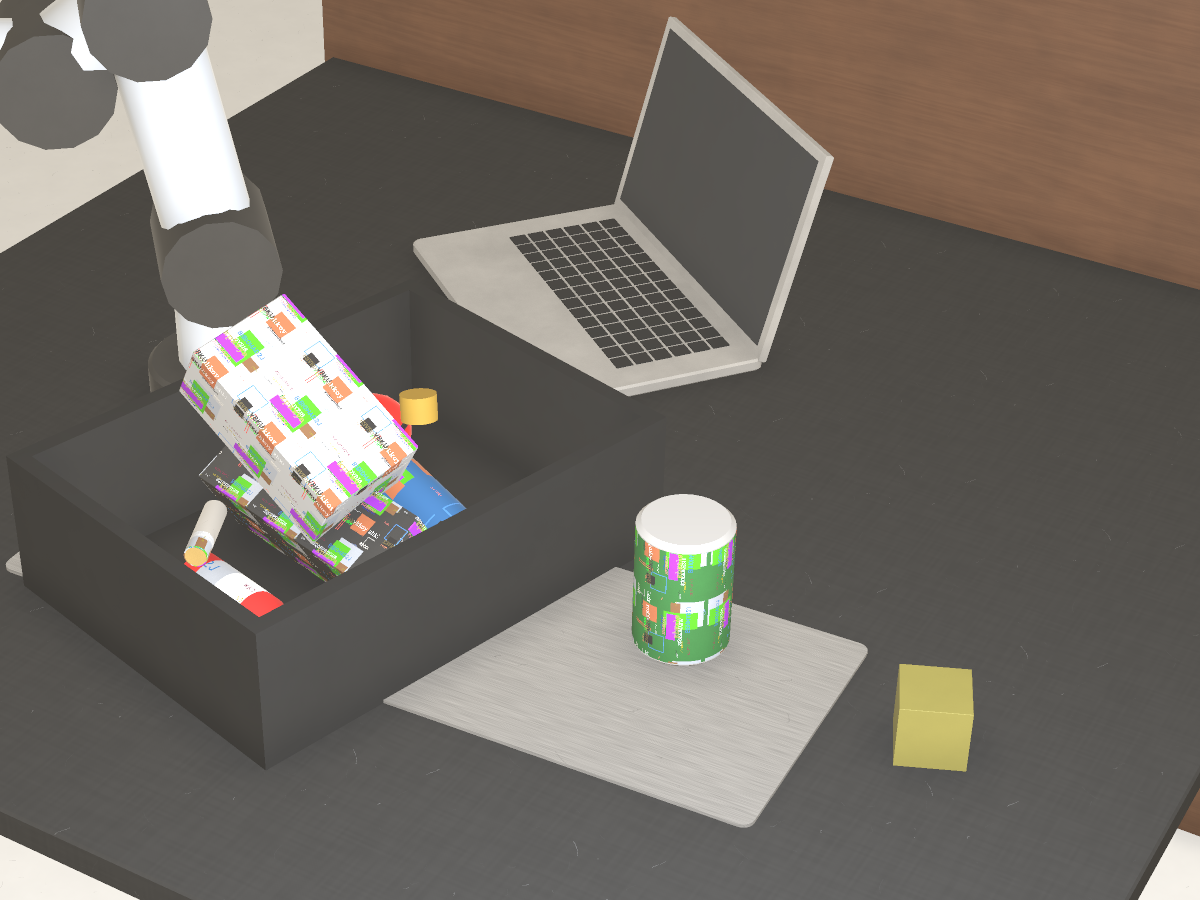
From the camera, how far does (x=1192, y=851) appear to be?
8.397 ft

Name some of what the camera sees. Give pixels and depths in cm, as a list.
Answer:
- cube (933, 717): 164.9 cm
- cylinder (418, 406): 186.7 cm

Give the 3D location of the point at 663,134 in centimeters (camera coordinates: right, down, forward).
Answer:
(6.1, -30.4, 228.3)

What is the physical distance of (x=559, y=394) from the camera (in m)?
1.90

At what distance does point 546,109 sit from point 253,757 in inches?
42.89

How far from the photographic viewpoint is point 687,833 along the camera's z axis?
161.3 centimetres

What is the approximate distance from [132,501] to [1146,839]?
0.81 metres

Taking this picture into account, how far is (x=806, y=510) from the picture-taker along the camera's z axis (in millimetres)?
1942

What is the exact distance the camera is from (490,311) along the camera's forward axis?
2.18 m

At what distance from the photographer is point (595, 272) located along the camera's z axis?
2245mm

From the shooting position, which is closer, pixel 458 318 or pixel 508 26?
pixel 458 318

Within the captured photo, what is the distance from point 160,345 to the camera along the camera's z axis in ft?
6.80

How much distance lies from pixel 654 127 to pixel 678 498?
2.131ft

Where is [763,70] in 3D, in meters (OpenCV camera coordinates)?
(0.166, -0.385, 2.401)

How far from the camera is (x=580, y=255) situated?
227.3cm

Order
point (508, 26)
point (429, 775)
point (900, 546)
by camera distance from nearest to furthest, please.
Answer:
point (429, 775) → point (900, 546) → point (508, 26)

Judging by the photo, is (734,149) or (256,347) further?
(734,149)

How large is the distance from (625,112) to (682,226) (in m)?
0.31
